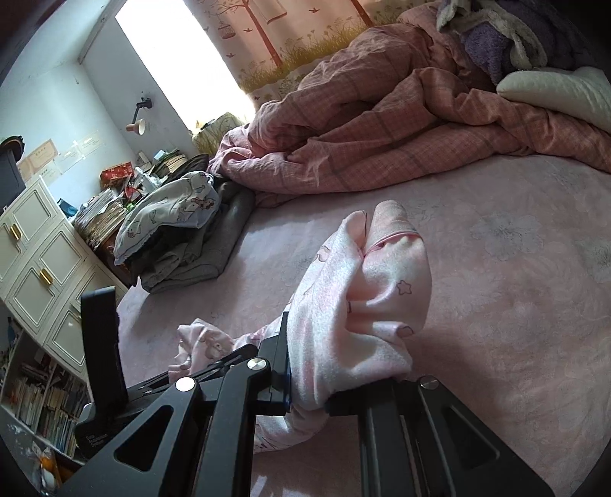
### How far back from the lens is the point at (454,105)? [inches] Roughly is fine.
10 inches

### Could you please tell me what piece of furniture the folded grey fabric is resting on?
On the bed.

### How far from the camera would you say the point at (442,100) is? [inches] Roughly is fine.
11 inches

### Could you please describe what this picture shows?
A black gripper holds a pale pink patterned cloth over a bed in a cluttered bedroom, with bedding, folded fabric, a window and a white cabinet in the background.

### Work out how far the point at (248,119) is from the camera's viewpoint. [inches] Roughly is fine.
47 inches

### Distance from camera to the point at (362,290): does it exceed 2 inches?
yes

